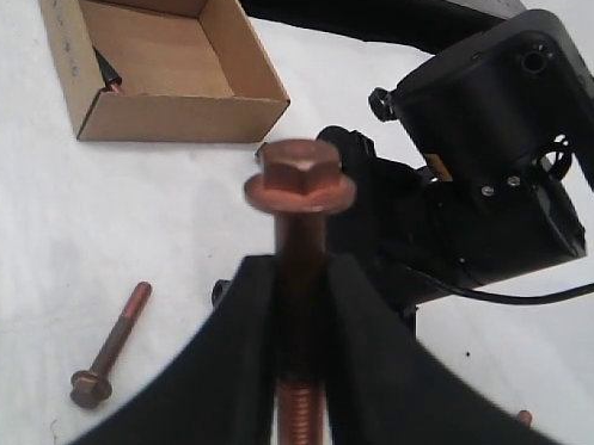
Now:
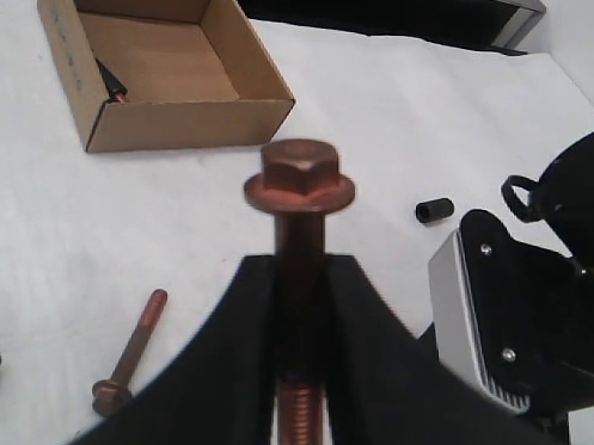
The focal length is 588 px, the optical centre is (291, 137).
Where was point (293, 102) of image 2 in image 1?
[288, 102]
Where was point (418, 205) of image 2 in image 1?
hidden
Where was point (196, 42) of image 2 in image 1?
[194, 36]
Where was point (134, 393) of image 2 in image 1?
[114, 385]
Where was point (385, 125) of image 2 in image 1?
[377, 132]
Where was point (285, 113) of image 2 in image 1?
[279, 113]
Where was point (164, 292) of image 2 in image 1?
[148, 285]
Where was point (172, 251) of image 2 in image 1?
[159, 244]
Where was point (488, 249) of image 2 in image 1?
moved
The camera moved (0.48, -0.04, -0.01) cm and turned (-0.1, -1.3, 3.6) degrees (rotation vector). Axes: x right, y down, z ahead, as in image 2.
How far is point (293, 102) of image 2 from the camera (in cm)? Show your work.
Match in image 1: (288, 102)
Lens distortion: small
Corrected for the turn = (288, 102) rotated by (0.1, 1.3, -3.6) degrees = (299, 101)
Shift in x = 299 - 293 = 6 px, too small to triangulate
Depth by eye ≈ 45.1 cm
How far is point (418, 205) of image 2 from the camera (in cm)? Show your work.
Match in image 1: hidden, so can't triangulate
Depth by eye ≈ 50.6 cm
